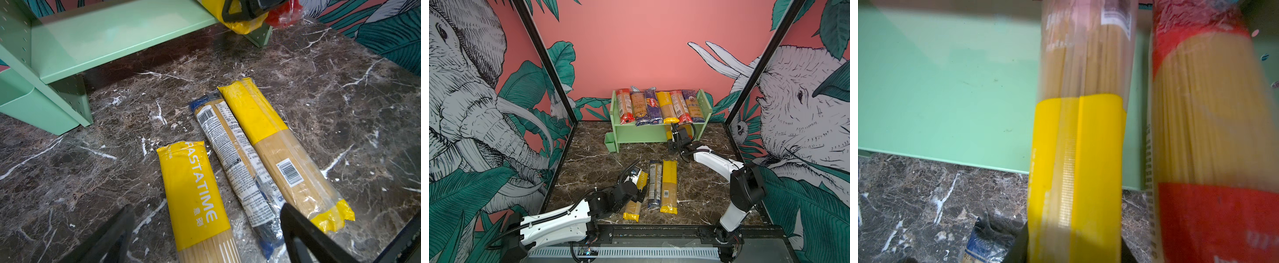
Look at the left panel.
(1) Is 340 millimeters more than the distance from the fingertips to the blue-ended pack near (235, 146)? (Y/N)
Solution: Y.
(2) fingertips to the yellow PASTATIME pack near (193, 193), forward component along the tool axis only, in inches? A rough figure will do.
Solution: Roughly 4 inches.
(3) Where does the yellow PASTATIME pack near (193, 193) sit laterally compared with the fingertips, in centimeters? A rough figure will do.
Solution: Left by 2 centimeters.
